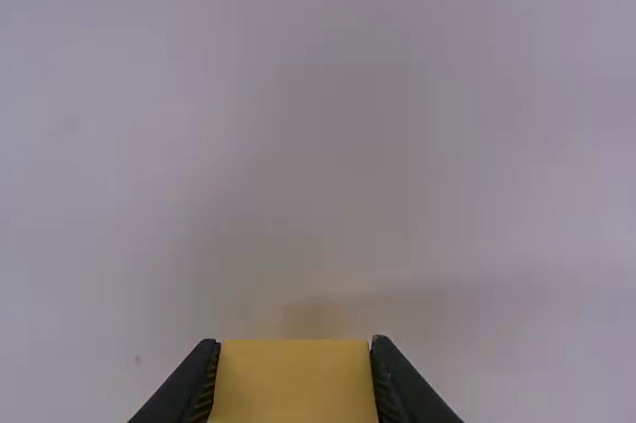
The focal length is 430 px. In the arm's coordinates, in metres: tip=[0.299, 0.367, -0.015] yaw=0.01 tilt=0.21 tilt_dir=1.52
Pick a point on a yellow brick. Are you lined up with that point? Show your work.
Yellow brick: pixel (292, 384)
Going straight down, the gripper lands at: (293, 361)
Gap right in the image: about 0.000 m
Gap up in the image: about 0.003 m
Image right, in the arm's axes = (cos(yaw), sin(yaw)) = (cos(0.01), sin(0.01)) = (1.000, 0.010)
Image up, in the arm's axes = (-sin(yaw), cos(yaw)) = (-0.010, 1.000)
Move = gap right * image right + gap up * image up = 0.000 * (1.000, 0.010) + 0.003 * (-0.010, 1.000) = (0.000, 0.003) m
Goal = tip + move = (0.299, 0.367) + (0.000, 0.003) = (0.299, 0.370) m
Distance to move = sqrt(0.000^2 + 0.003^2) = 0.003 m
Lined up (within 0.02 m)? 0.003 < 0.02, so yes
